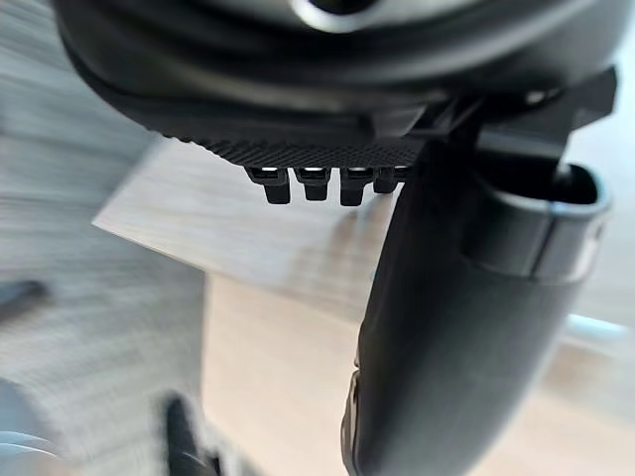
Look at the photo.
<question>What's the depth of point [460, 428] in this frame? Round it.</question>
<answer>2 inches</answer>
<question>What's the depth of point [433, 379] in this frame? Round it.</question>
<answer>2 inches</answer>
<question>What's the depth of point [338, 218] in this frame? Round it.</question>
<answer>6 inches</answer>
